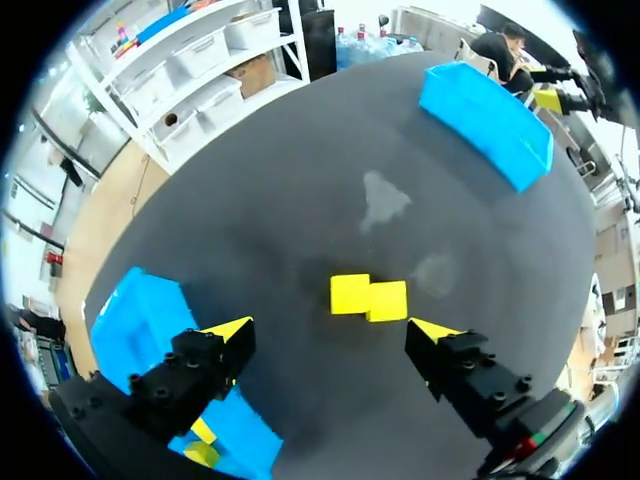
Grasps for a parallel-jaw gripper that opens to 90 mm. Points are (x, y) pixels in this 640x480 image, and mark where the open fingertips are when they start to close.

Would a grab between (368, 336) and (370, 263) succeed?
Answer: Yes

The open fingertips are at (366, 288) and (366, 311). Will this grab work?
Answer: No

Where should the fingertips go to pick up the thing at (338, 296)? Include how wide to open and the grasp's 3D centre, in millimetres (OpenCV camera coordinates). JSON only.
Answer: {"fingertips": [[366, 267], [366, 332]], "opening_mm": 59, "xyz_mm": [33, 50, 183]}

